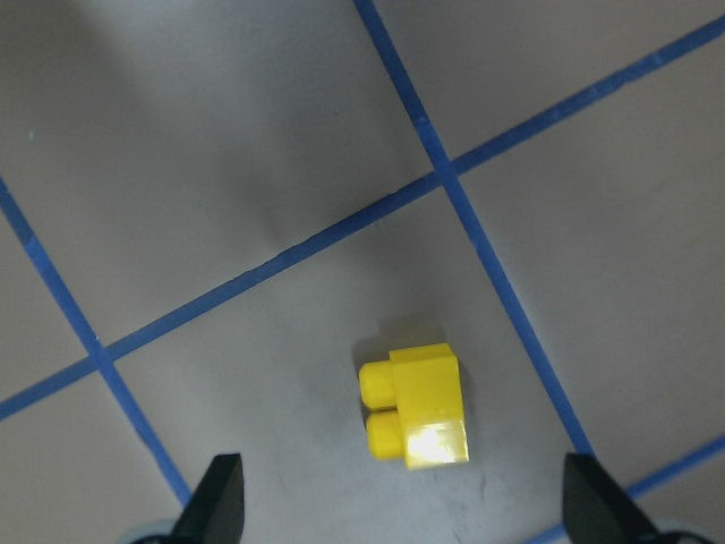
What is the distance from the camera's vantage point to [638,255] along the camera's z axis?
0.326 metres

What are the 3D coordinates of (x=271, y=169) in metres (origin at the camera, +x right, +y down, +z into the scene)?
(-0.056, -0.062, 0.313)

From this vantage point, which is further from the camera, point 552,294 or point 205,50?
point 552,294

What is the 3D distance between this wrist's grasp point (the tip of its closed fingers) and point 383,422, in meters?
0.155

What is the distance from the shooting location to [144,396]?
328 millimetres

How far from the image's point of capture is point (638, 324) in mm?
331

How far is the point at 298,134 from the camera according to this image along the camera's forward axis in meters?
0.310

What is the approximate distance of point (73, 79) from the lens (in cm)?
30.3

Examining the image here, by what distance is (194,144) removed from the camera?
31.0 cm

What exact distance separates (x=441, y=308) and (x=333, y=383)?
0.082 meters

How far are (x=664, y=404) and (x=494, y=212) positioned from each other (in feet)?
0.552

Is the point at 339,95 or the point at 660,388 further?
the point at 660,388

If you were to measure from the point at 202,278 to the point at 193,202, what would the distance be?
0.046 metres

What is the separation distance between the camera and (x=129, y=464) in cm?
33.4

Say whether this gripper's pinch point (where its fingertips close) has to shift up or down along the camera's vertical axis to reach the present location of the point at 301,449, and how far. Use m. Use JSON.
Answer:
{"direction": "down", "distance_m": 0.055}

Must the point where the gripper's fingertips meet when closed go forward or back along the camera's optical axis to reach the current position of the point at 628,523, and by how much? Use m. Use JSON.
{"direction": "back", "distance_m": 0.049}

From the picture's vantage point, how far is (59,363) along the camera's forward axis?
0.325 m

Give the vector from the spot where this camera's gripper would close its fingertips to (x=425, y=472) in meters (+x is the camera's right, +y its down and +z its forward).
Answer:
(0.026, 0.071, 0.181)

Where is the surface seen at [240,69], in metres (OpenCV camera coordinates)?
(-0.072, -0.119, 0.305)

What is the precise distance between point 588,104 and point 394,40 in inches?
4.78

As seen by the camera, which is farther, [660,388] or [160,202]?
[660,388]

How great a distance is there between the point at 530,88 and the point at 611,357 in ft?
0.571

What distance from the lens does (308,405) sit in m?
0.333

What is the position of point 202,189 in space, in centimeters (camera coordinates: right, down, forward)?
(-9.7, -5.0, 31.3)

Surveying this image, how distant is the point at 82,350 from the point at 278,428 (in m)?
0.130
